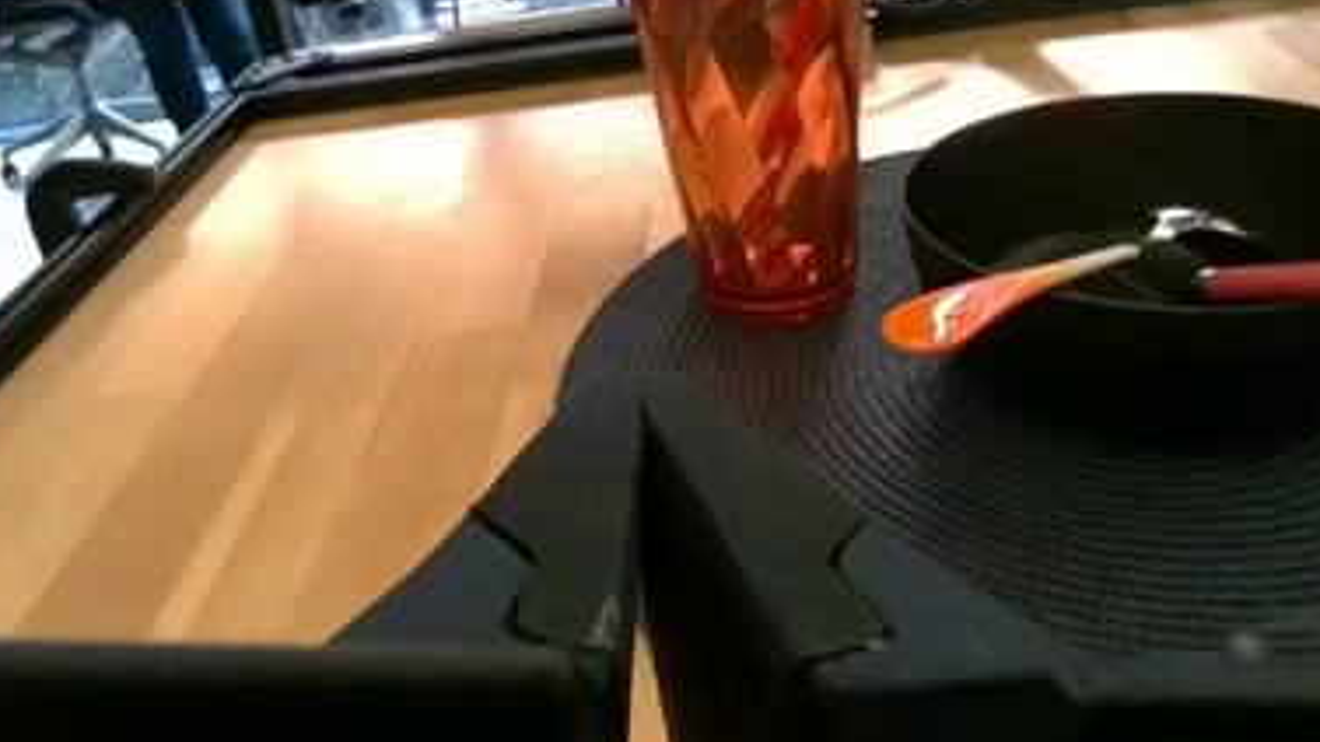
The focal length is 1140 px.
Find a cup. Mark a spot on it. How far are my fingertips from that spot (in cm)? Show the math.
Where the fingertips would meet: at (633, 426), depth ≈ 11.0 cm
Cup: at (754, 57), depth ≈ 40.6 cm
Ahead = object depth − fingertip depth = 40.6 − 11.0 = 29.6 cm
Right of the fingertips ≈ 7.1 cm
Down from the fingertips ≈ -8.0 cm
Straight-line distance = √(ahead² + right² + down²) = √(29.6² + 7.1² + (-8.0)²) = 31.5 cm
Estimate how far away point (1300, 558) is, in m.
0.295
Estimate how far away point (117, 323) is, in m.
0.571
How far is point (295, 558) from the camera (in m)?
0.381
